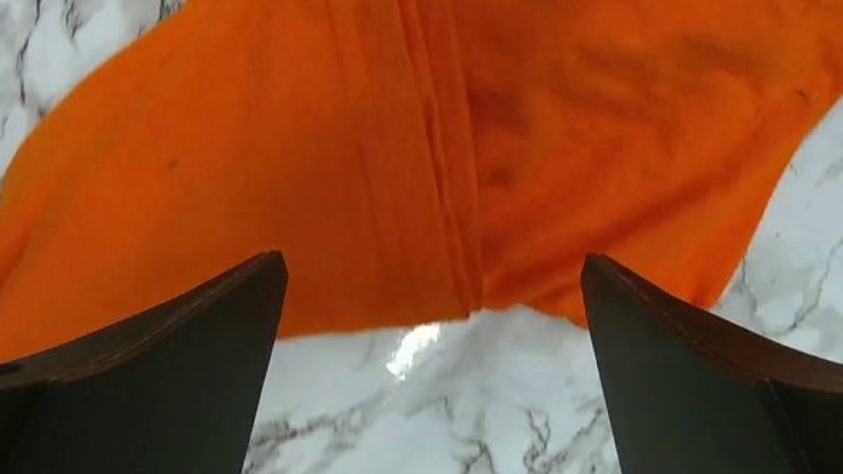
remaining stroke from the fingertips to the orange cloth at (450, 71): 5 cm
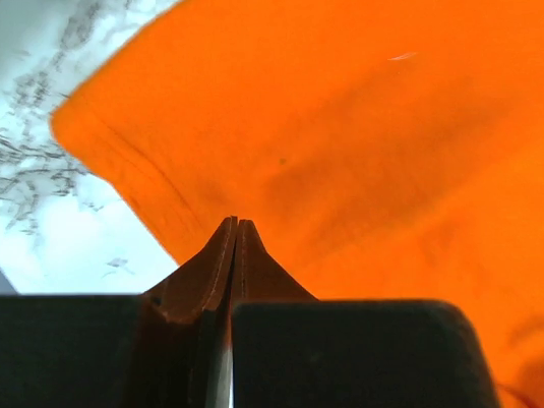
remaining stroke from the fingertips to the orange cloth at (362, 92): 5 cm
